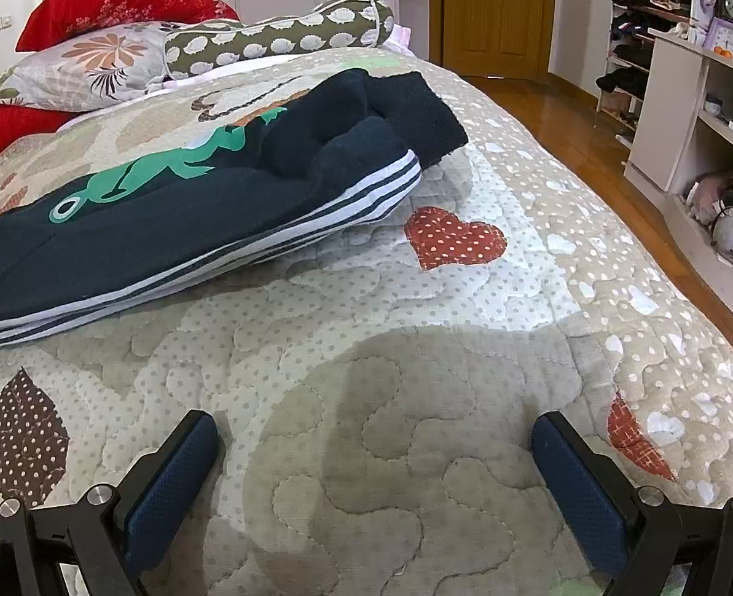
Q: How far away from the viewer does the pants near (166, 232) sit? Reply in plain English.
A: I'd say 14.2 centimetres.
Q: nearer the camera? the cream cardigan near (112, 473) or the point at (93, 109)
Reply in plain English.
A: I can't spot any cream cardigan.
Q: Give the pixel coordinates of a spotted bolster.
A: (282, 35)
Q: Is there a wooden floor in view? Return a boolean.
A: True
